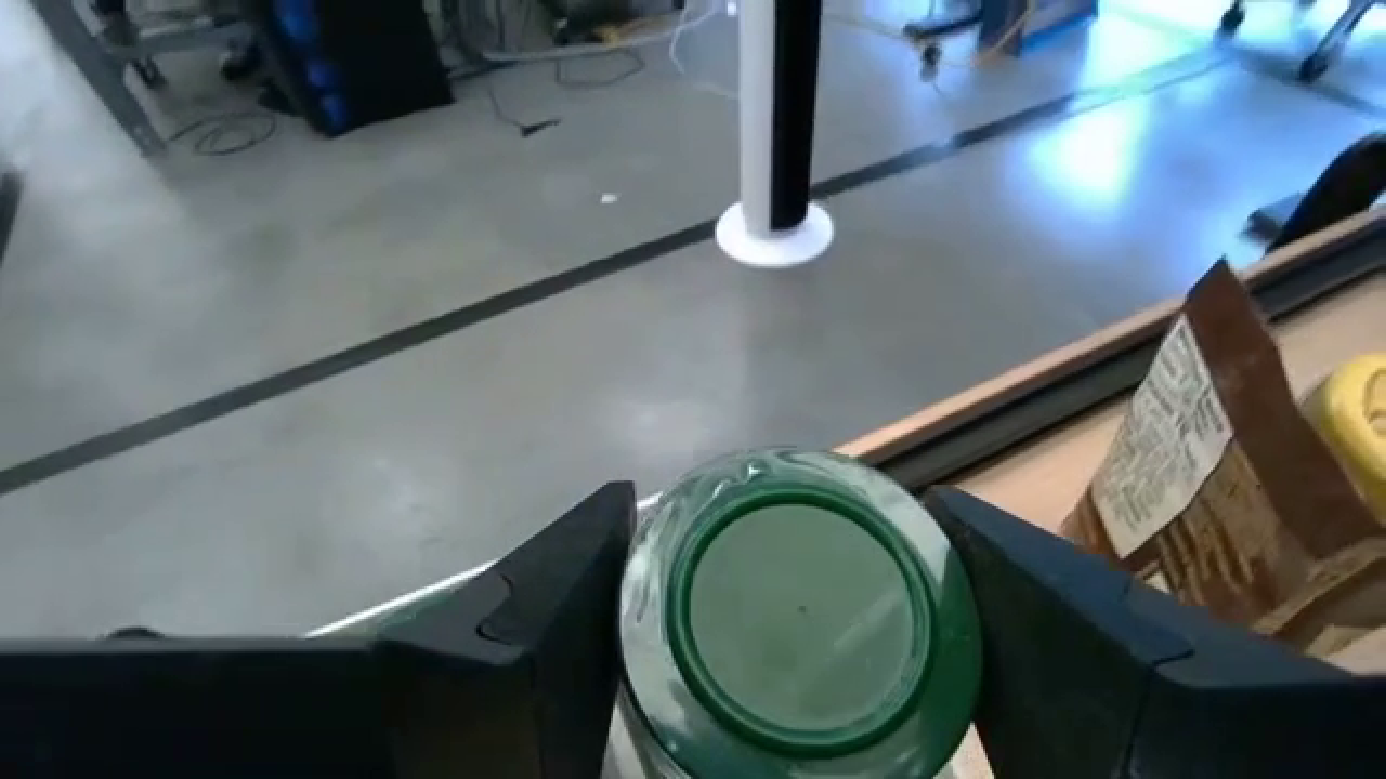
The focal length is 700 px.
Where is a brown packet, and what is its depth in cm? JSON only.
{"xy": [1213, 487], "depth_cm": 17.4}
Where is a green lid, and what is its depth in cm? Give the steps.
Position in the image: (800, 617)
Endpoints: (618, 613), (977, 613)
Apparent size = 977 - 618 = 359 px
Real size ≈ 4.2 cm
Distance = focal length · real size / apparent size = 700 · 4.2 / 359 = 8.2 cm
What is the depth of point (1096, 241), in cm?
169.5
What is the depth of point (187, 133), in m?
2.345
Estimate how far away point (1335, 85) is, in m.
2.100
